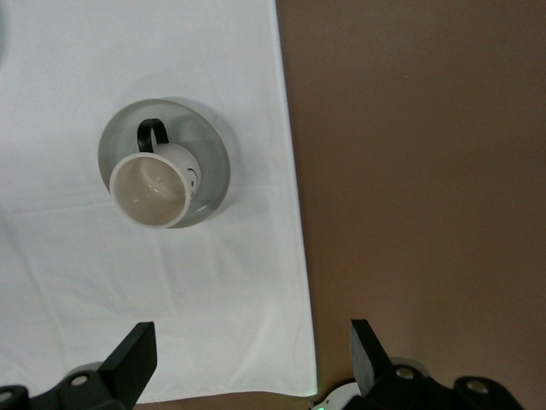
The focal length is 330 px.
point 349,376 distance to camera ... 60.6cm
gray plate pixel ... 213,162
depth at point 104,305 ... 56.2cm
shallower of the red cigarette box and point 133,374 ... Can't see any red cigarette box
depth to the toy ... Not in frame
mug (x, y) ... 153,188
